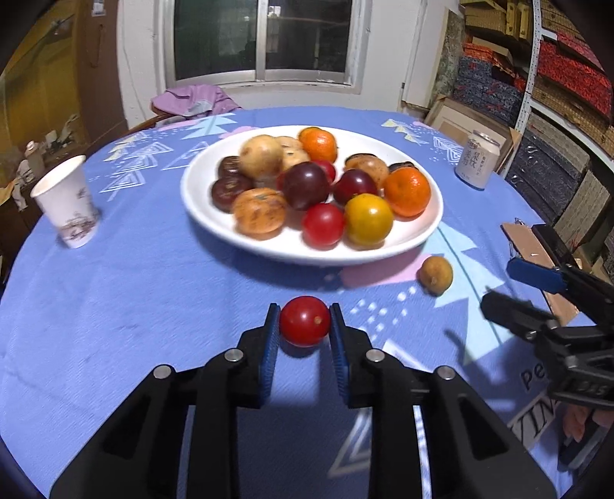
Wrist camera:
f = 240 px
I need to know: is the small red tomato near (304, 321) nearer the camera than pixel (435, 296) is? Yes
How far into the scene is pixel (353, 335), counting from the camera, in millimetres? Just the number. 93
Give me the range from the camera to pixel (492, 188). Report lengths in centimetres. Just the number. 32.4
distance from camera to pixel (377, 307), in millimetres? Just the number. 155
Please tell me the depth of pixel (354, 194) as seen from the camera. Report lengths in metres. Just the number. 0.181
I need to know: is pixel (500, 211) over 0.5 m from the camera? No
